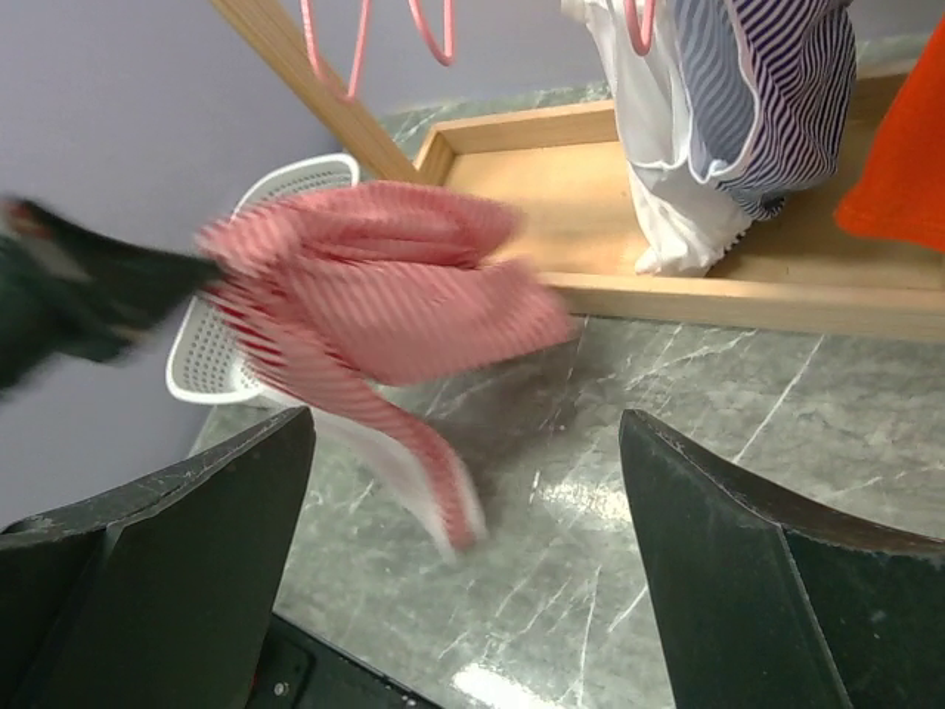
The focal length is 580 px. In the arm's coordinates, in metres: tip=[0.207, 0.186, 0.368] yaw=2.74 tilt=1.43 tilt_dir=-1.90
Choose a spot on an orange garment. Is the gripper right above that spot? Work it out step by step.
Orange garment: at (897, 198)
Going straight down, the gripper lands at: (720, 597)
Offset right in the image ≈ 0.156 m
Offset up in the image ≈ 0.168 m
Image right, in the arm's axes = (cos(yaw), sin(yaw)) = (cos(2.74), sin(2.74)) = (-0.920, 0.391)
Image up, in the arm's axes = (-sin(yaw), cos(yaw)) = (-0.391, -0.920)
Move = offset right * image right + offset up * image up = 0.156 * (-0.920, 0.391) + 0.168 * (-0.391, -0.920) = (-0.209, -0.094) m
Target = tip + move = (0.207, 0.186) + (-0.209, -0.094) = (-0.002, 0.092) m
Length of the move = sqrt((-0.209)^2 + (-0.094)^2) = 0.229 m
Lined up (within 0.02 m)? 0.229 >= 0.02, so no
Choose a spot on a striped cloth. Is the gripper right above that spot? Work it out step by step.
Striped cloth: at (356, 287)
Going straight down, the gripper lands at: (720, 597)
Offset right in the image ≈ -0.171 m
Offset up in the image ≈ 0.190 m
Image right, in the arm's axes = (cos(yaw), sin(yaw)) = (cos(2.74), sin(2.74)) = (-0.920, 0.391)
Image up, in the arm's axes = (-sin(yaw), cos(yaw)) = (-0.391, -0.920)
Move = offset right * image right + offset up * image up = -0.171 * (-0.920, 0.391) + 0.190 * (-0.391, -0.920) = (0.083, -0.242) m
Target = tip + move = (0.207, 0.186) + (0.083, -0.242) = (0.290, -0.056) m
Length of the move = sqrt(0.083^2 + (-0.242)^2) = 0.256 m
Lined up (within 0.02 m)? 0.256 >= 0.02, so no
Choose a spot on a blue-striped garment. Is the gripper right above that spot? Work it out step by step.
Blue-striped garment: at (765, 148)
Going straight down, the gripper lands at: (720, 597)
Offset right in the image ≈ 0.100 m
Offset up in the image ≈ 0.189 m
Image right, in the arm's axes = (cos(yaw), sin(yaw)) = (cos(2.74), sin(2.74)) = (-0.920, 0.391)
Image up, in the arm's axes = (-sin(yaw), cos(yaw)) = (-0.391, -0.920)
Move = offset right * image right + offset up * image up = 0.100 * (-0.920, 0.391) + 0.189 * (-0.391, -0.920) = (-0.166, -0.135) m
Target = tip + move = (0.207, 0.186) + (-0.166, -0.135) = (0.041, 0.051) m
Length of the move = sqrt((-0.166)^2 + (-0.135)^2) = 0.214 m
Lined up (within 0.02 m)? 0.214 >= 0.02, so no
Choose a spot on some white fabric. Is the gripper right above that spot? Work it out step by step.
White fabric: at (687, 207)
Going straight down, the gripper lands at: (720, 597)
Offset right in the image ≈ 0.052 m, ignoring height (the point only appears left of the landing spot because of the viewpoint)
Offset up in the image ≈ 0.213 m
Image right, in the arm's axes = (cos(yaw), sin(yaw)) = (cos(2.74), sin(2.74)) = (-0.920, 0.391)
Image up, in the arm's axes = (-sin(yaw), cos(yaw)) = (-0.391, -0.920)
Move = offset right * image right + offset up * image up = 0.052 * (-0.920, 0.391) + 0.213 * (-0.391, -0.920) = (-0.131, -0.176) m
Target = tip + move = (0.207, 0.186) + (-0.131, -0.176) = (0.076, 0.010) m
Length of the move = sqrt((-0.131)^2 + (-0.176)^2) = 0.219 m
Lined up (within 0.02 m)? 0.219 >= 0.02, so no
